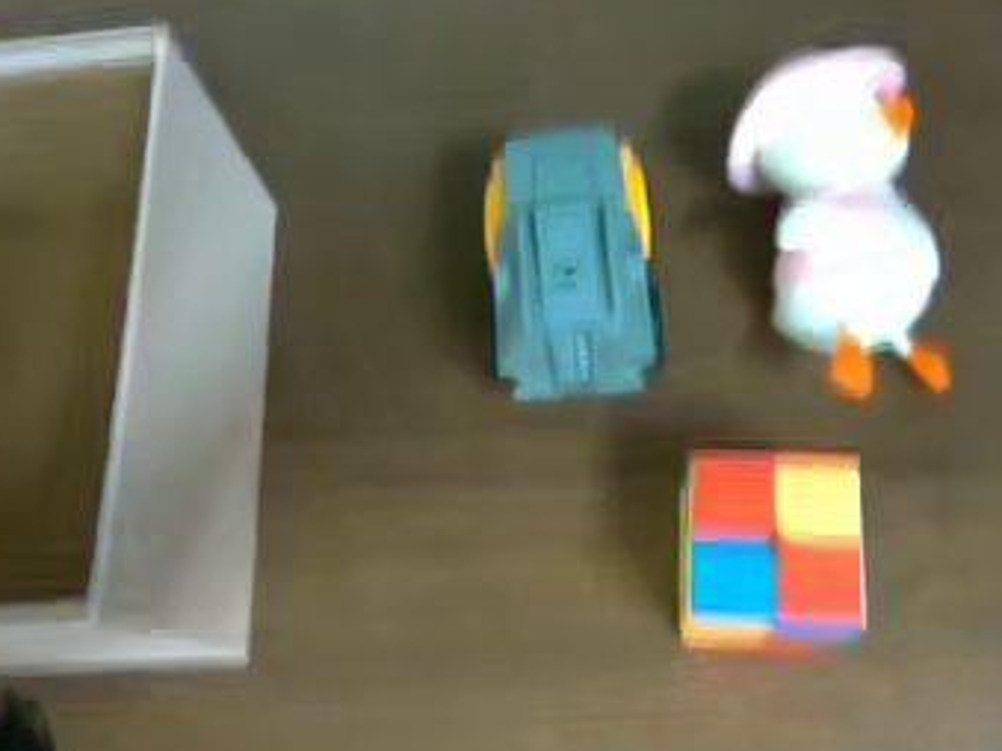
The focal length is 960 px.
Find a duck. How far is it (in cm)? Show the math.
Pixel: (829, 113)
Edge pixels: (806, 51), (865, 398)
Apparent size = √((865 - 806)² + (398 - 51)²) = 352 px
Physical size ≈ 12.0 cm
Distance = focal length × physical size / apparent size = 960 × 12.0 / 352 = 32.7 cm
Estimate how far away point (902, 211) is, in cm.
32.3
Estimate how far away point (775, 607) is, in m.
0.276
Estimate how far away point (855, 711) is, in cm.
31.0
